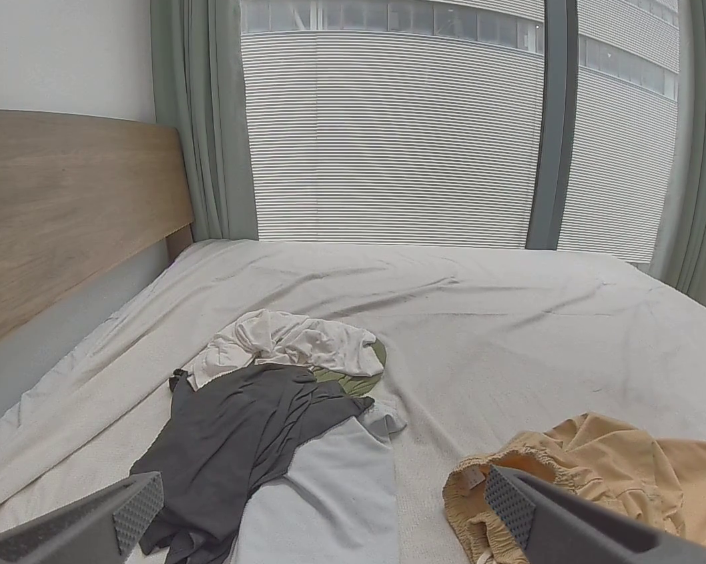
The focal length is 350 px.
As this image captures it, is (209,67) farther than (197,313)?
Yes

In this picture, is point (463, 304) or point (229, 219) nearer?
point (463, 304)

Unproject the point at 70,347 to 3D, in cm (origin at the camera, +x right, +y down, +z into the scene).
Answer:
(-61.5, 13.6, 60.0)

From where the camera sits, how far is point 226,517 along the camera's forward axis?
27.9 cm

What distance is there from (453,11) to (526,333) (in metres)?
1.397

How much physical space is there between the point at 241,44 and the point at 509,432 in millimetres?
1458

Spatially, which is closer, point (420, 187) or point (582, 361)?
point (582, 361)

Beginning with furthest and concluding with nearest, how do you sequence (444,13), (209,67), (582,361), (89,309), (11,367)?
(444,13) → (209,67) → (89,309) → (582,361) → (11,367)

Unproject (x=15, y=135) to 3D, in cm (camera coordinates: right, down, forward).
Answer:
(-60.8, -28.5, 43.3)

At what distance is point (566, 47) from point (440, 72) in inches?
23.41

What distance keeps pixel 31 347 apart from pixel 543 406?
0.929m

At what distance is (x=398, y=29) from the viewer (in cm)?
128.8

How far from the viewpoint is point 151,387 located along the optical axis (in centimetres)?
48.9

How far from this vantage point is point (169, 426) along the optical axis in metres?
0.375

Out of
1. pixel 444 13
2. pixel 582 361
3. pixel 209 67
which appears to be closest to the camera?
pixel 582 361

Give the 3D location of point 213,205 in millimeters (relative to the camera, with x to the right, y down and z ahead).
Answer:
(-556, -319, 1317)

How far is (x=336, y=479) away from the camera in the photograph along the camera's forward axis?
14.09 inches

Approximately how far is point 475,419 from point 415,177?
1.217 m

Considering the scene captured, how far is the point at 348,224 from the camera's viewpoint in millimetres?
1533

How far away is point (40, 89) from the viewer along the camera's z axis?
0.528m

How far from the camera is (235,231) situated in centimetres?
138.6

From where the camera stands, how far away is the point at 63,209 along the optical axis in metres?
0.585

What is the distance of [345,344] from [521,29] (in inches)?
65.25
